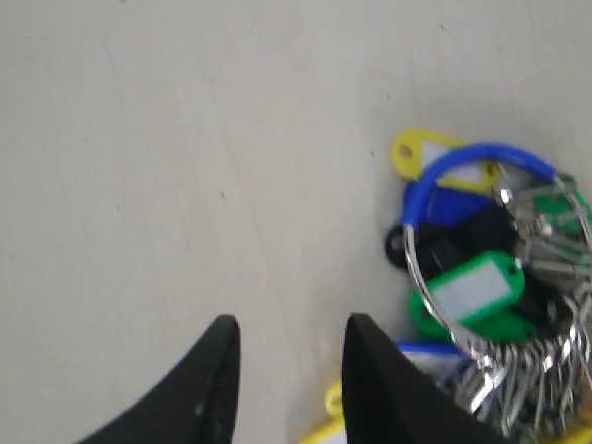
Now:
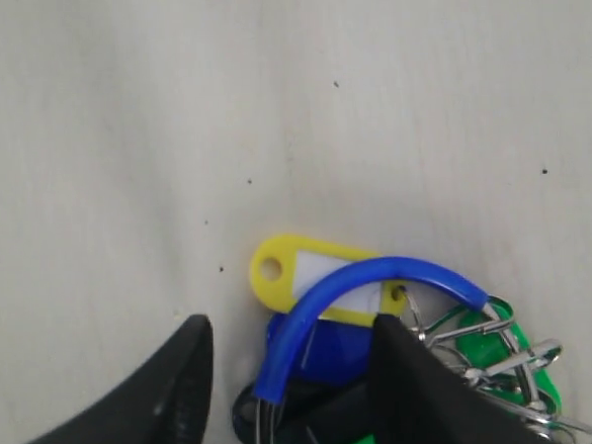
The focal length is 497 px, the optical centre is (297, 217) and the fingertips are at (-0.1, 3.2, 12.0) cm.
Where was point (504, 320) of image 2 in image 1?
[568, 188]
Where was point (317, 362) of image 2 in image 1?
[438, 210]
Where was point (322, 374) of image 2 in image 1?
[441, 218]
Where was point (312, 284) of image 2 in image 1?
[431, 164]
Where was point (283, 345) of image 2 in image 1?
[414, 203]
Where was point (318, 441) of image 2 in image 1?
[439, 261]
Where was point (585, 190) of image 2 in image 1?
out of view
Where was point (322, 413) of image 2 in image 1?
[442, 244]
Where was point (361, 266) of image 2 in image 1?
[464, 151]
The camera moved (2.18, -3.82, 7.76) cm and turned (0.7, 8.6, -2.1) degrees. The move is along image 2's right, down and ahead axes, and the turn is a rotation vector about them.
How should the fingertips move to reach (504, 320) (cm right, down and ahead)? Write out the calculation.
In image 1: (568, 188)
Lens distortion: small
Corrected for the turn = (568, 188) rotated by (-0.7, -8.6, 2.1) degrees = (479, 204)
Parallax in y = 204 − 320 = -116 px
Pixels from centre = 204 − 217 = -13 px
Depth = (focal length × move down − pixels from centre × move ahead) / parallax = (497 × (-3.82) − (-13) × 7.76) / (-116) = (-1898.54 − (-100.88)) / (-116) = -1797.66 / (-116) = 15.5 cm
Right of the camera = (x − centre x) × depth / focal length = (504 − 297) × 15.5 / 497 = 6.5 cm
Down from the camera = (y − centre y) × depth / focal length = (320 − 217) × 15.5 / 497 = 3.2 cm
From the fingertips = (right, down, depth) − fingertips = (6.5, 3.2, 15.5) − (-0.1, 3.2, 12.0) = (6.6, 0.0, 3.5) cm
Between the fingers? no
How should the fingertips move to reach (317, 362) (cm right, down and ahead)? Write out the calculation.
In image 1: (438, 210)
Lens distortion: small
Corrected for the turn = (438, 210) rotated by (-0.7, -8.6, 2.1) degrees = (360, 220)
Parallax in y = 220 − 362 = -142 px
Pixels from centre = 220 − 217 = 3 px
Depth = (focal length × move down − pixels from centre × move ahead) / parallax = (497 × (-3.82) − 3 × 7.76) / (-142) = (-1898.54 − 23.28) / (-142) = -1921.82 / (-142) = 13.5 cm
Right of the camera = (x − centre x) × depth / focal length = (317 − 297) × 13.5 / 497 = 0.5 cm
Down from the camera = (y − centre y) × depth / focal length = (362 − 217) × 13.5 / 497 = 3.9 cm
From the fingertips = (right, down, depth) − fingertips = (0.5, 3.9, 13.5) − (-0.1, 3.2, 12.0) = (0.6, 0.7, 1.5) cm
Between the fingers? maybe
